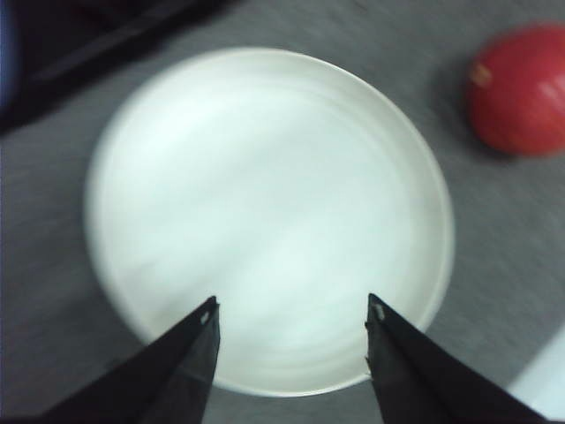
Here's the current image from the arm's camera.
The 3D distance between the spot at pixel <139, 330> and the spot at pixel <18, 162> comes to 12.8 centimetres.
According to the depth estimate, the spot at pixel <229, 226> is 24.7 centimetres from the camera.
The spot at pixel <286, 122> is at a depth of 27.0 centimetres.
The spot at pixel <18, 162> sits 24.5 centimetres from the camera.
